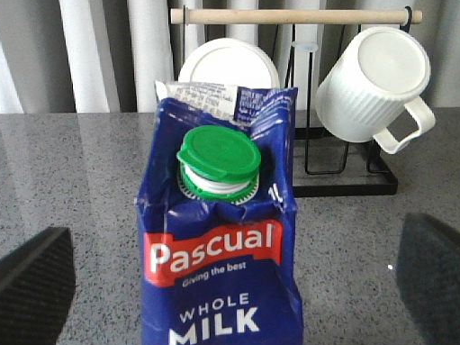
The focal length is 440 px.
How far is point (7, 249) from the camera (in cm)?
38.6
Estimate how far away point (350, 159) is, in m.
0.518
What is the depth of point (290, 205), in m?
0.151
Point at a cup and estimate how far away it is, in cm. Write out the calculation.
Position in the image: (377, 79)
Edge pixels: (350, 142), (420, 45)
Span in pixels = √((420 − 350)² + (142 − 45)²) = 120 px
Physical span ≈ 11.5 cm
Depth = focal length × physical span / span in pixels = 440 × 11.5 / 120 = 42.2 cm
